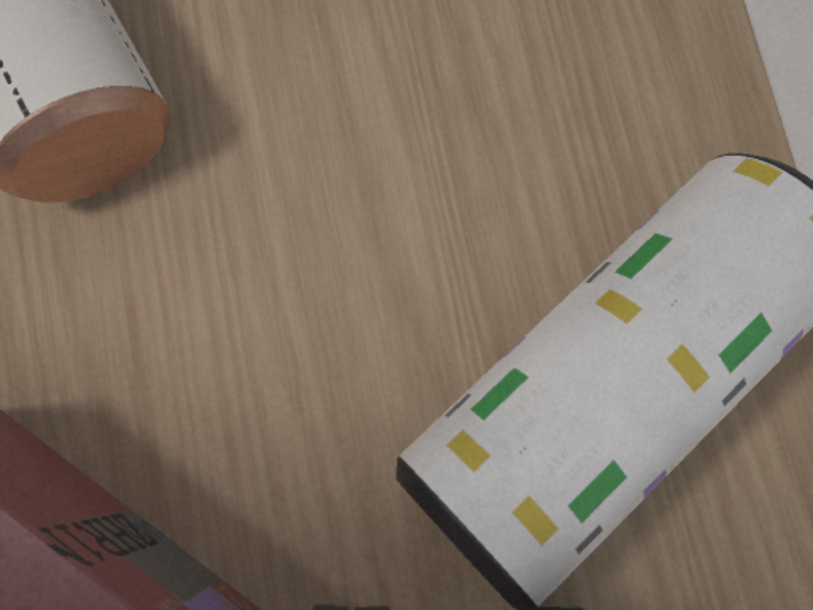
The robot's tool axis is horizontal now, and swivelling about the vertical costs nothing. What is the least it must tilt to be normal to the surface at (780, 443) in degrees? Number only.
90
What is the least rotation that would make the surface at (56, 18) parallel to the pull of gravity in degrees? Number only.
61
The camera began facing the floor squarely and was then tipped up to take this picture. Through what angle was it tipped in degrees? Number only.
11
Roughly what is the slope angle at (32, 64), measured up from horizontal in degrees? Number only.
4
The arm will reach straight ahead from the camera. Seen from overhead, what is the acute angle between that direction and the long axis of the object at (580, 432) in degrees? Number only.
42
